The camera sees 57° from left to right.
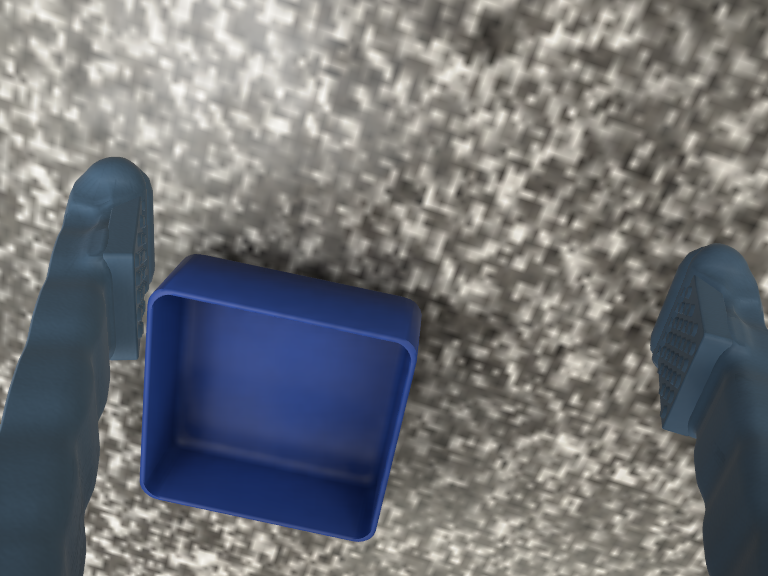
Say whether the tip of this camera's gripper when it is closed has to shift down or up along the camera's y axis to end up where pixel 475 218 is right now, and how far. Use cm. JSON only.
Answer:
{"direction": "up", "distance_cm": 2.4}

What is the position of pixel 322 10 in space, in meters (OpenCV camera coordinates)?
(-0.025, -0.115, 0.295)

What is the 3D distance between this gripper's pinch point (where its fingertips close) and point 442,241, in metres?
0.158

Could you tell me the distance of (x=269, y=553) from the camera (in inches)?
16.81

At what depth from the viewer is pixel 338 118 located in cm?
31.3

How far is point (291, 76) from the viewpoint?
307 millimetres

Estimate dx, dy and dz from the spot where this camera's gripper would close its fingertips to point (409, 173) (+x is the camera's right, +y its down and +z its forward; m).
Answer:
(0.004, -0.044, 0.144)

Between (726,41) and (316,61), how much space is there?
0.547 feet

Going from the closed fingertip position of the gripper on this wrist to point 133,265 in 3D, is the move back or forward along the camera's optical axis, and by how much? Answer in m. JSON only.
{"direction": "back", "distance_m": 0.041}

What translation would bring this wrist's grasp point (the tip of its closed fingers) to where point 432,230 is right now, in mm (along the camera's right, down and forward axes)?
(15, -19, 154)

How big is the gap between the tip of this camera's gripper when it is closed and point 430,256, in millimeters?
161

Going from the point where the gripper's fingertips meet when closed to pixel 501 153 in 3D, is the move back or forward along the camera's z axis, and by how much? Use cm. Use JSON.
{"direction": "forward", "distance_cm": 13.6}

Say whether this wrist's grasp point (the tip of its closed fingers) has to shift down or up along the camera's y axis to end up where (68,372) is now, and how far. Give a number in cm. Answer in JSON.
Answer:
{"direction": "down", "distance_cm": 2.0}

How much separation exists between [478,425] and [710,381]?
0.238m

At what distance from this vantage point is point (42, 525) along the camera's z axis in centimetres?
8.3

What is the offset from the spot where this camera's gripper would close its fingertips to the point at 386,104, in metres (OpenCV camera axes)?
(-0.006, -0.072, 0.132)

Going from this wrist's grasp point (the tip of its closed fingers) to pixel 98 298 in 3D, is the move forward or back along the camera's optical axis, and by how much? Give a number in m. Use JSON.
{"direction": "back", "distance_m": 0.051}

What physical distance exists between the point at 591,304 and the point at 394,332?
0.326 ft

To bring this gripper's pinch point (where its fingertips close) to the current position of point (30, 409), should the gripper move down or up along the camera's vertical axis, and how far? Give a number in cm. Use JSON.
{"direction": "down", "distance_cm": 2.4}

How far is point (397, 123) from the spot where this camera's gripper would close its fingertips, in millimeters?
149
